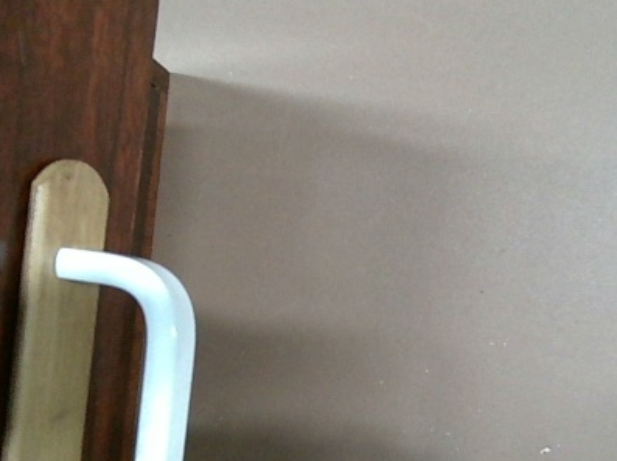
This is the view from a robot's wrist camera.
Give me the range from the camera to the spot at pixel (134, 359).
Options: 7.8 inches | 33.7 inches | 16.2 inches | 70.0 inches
7.8 inches
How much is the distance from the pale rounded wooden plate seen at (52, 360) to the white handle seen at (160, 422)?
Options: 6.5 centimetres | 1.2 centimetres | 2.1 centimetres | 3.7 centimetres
3.7 centimetres
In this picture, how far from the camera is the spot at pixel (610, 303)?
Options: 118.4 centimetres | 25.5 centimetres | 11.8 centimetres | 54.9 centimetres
25.5 centimetres
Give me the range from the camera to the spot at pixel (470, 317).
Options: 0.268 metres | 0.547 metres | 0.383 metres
0.268 metres
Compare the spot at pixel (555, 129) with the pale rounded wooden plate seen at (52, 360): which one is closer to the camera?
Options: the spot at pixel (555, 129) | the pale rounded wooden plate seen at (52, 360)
the pale rounded wooden plate seen at (52, 360)
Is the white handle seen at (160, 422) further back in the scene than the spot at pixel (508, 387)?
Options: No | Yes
No
